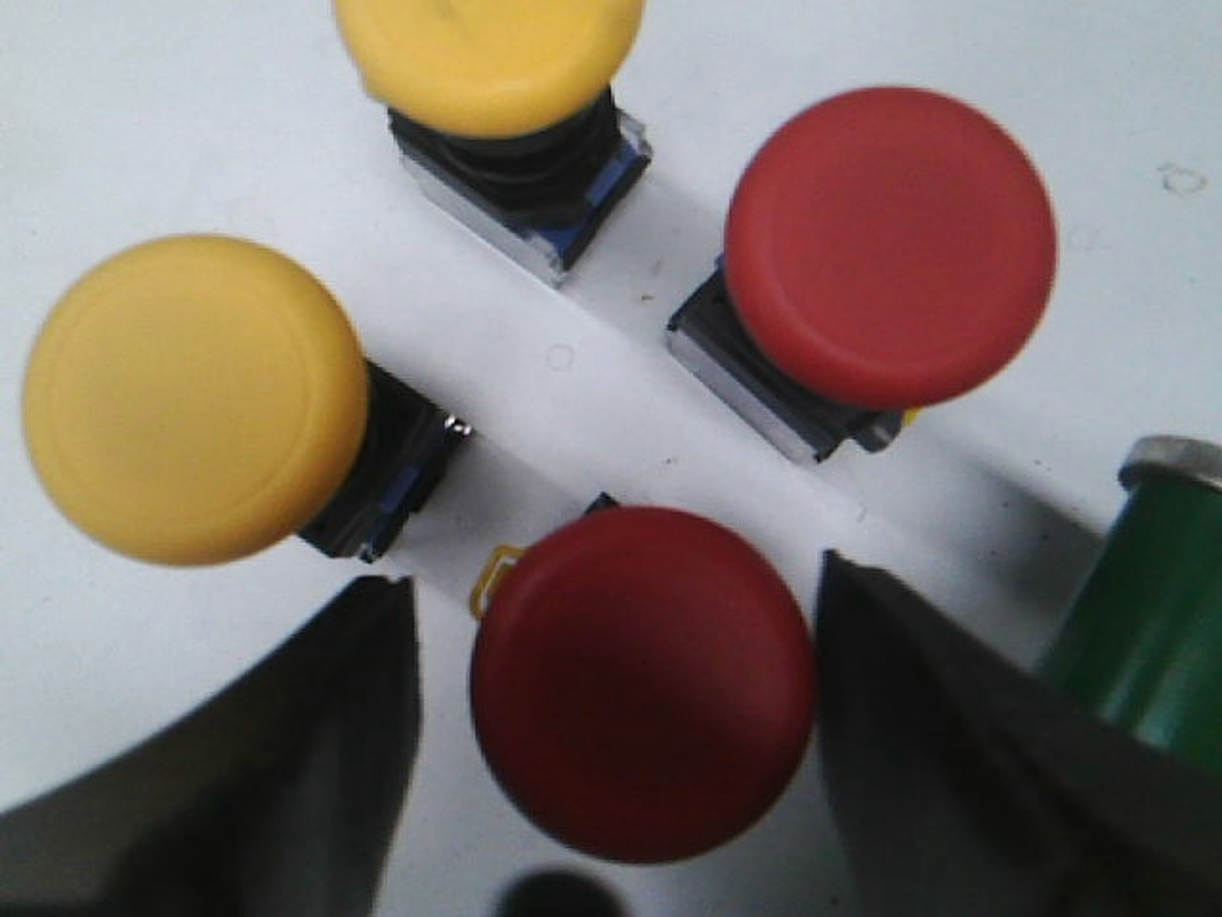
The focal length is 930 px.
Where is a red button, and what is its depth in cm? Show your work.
Pixel: (892, 234)
Edges: (745, 176), (1036, 321)
Size in pixels = sqrt((1036 - 745)^2 + (321 - 176)^2) = 325 px
True size ≈ 3.8 cm
Distance = focal length * true size / size in pixels = 930 * 3.8 / 325 = 10.9 cm
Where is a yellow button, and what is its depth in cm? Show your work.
Pixel: (197, 396)
Edges: (23, 399), (365, 399)
Size in pixels = 365 - 23 = 342 px
True size ≈ 3.8 cm
Distance = focal length * true size / size in pixels = 930 * 3.8 / 342 = 10.3 cm
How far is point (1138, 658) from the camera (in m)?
0.111
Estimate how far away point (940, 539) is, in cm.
18.0
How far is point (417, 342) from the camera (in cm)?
18.4
